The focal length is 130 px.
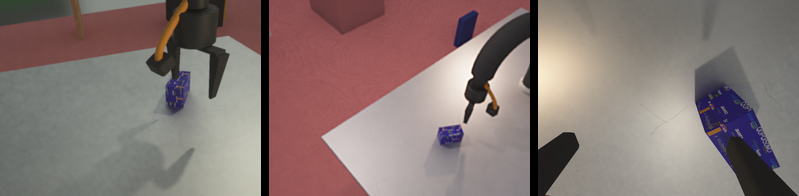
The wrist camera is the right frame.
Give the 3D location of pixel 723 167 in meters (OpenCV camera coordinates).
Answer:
(0.093, 0.119, 0.220)

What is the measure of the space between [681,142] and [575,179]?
219 millimetres

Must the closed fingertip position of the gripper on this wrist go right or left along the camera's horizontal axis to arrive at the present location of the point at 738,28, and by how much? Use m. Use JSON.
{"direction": "right", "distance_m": 0.078}

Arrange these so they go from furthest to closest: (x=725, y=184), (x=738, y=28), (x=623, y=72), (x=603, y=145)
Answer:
(x=725, y=184) > (x=603, y=145) > (x=623, y=72) > (x=738, y=28)

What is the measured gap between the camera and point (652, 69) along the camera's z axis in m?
0.146

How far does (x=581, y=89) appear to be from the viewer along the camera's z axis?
6.26 inches

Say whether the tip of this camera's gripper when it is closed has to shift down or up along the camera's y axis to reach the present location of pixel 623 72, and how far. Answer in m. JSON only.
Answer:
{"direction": "up", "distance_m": 0.057}

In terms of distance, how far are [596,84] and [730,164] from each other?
0.173 meters

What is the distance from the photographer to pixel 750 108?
10.4cm

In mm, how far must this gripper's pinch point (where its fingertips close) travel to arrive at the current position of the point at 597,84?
113

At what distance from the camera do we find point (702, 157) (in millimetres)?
209

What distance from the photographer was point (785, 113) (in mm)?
169

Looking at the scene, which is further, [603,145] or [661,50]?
[603,145]

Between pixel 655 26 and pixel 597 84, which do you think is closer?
pixel 655 26

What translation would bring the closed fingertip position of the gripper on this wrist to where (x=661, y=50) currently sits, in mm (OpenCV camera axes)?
(3, -79, 53)

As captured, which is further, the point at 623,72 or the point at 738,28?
the point at 623,72

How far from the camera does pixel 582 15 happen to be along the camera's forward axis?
12.4 cm

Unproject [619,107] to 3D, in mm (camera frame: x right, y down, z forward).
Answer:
(-64, 13, 170)

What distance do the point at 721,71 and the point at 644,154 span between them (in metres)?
0.168

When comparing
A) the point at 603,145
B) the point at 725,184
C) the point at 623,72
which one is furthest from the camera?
the point at 725,184

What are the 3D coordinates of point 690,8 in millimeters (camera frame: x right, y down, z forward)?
(21, -82, 119)

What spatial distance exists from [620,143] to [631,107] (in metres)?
0.070

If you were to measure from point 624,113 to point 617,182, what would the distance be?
0.530 feet

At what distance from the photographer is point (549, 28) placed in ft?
0.425

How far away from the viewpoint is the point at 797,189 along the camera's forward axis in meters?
0.243

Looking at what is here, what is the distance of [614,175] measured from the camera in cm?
23.7

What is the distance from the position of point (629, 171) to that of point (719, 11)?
0.266 metres
